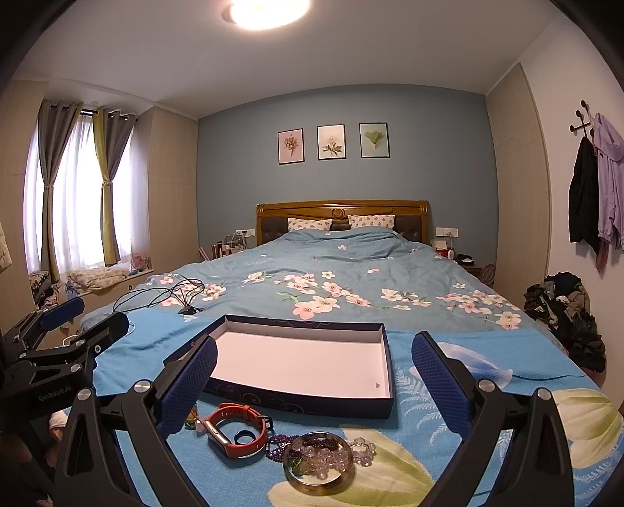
Depth to the duvet near (351, 273), please.
A: 162.1 cm
B: 113.4 cm
B

What's the distance from my viewpoint to the watch near (238, 429)?
A: 20.5 cm
B: 10.7 cm
A

How far away does the dish near (318, 462) sit from the point where this was shot?
A: 5.0 cm
B: 9.1 cm
C: 30.1 cm
D: 16.5 cm
D

Between the open box near (304, 402) and the beads near (279, 445), which is nearer the lens?
A: the beads
B: the open box
A

Which one is farther, camera-wise: point (197, 259) or point (299, 191)?
A: point (299, 191)
B: point (197, 259)
B

In the actual world, the open box near (304, 402) is how far from the wall near (234, 176)?
A: 286.2 cm
B: 198.3 cm
A

